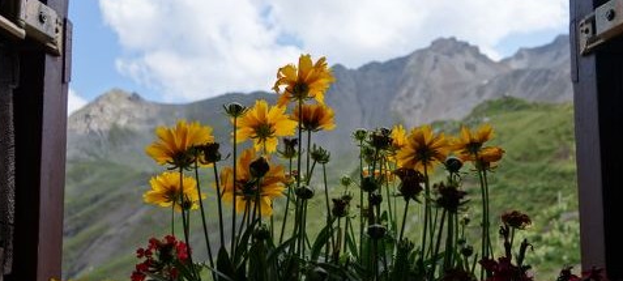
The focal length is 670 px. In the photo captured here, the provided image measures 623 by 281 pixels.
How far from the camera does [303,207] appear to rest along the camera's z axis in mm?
828

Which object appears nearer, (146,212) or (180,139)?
(180,139)

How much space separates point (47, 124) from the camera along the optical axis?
107 centimetres

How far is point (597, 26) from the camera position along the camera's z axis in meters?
0.99

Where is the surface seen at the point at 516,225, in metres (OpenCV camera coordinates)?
(0.25, 0.10, 0.80)

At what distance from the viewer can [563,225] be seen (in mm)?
3013

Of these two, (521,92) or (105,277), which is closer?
(105,277)

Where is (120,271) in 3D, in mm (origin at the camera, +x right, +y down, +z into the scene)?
(-872, 598, 3076)

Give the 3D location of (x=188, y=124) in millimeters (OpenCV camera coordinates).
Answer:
(-149, -19, 813)

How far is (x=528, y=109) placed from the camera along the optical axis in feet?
18.0

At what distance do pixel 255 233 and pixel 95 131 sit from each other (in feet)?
18.6

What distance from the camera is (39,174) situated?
1050 millimetres

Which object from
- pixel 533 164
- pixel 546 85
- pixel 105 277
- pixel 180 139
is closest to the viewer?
pixel 180 139

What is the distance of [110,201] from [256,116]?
16.6ft

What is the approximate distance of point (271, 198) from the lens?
0.87 meters

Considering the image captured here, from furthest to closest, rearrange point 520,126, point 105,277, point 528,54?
1. point 528,54
2. point 520,126
3. point 105,277

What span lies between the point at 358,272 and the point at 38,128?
562mm

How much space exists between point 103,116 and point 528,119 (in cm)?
365

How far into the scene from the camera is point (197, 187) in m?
0.83

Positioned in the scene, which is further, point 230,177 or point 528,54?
point 528,54

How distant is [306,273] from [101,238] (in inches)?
169

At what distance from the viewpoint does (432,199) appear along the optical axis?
779 mm

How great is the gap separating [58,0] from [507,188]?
10.1 feet
